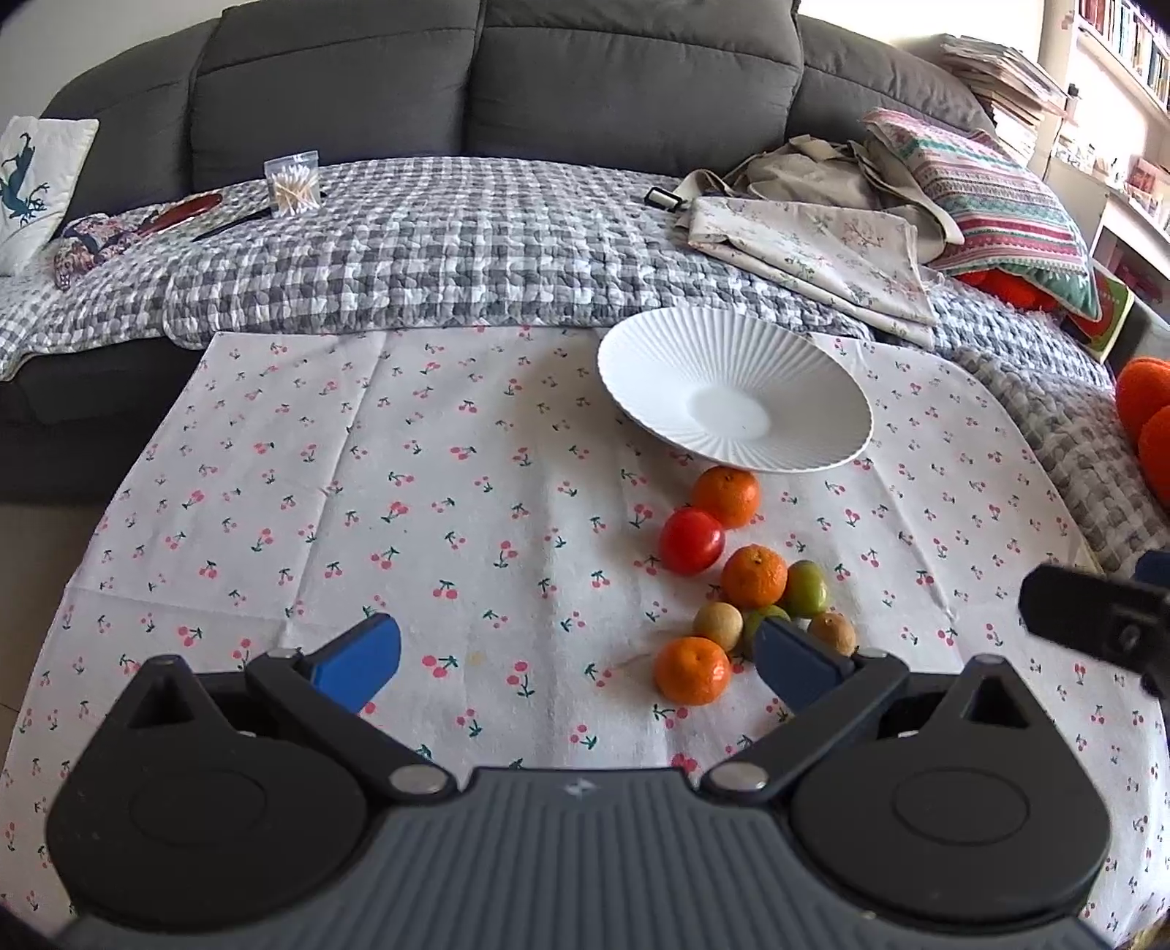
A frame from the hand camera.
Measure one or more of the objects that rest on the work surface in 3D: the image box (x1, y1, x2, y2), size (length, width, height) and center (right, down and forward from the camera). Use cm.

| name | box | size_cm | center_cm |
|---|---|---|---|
| green fruit | [780, 560, 829, 618] | [2.8, 2.4, 2.1] | [12.4, 6.8, 29.0] |
| red tomato | [660, 508, 725, 576] | [3.5, 3.1, 2.4] | [6.0, 4.0, 30.7] |

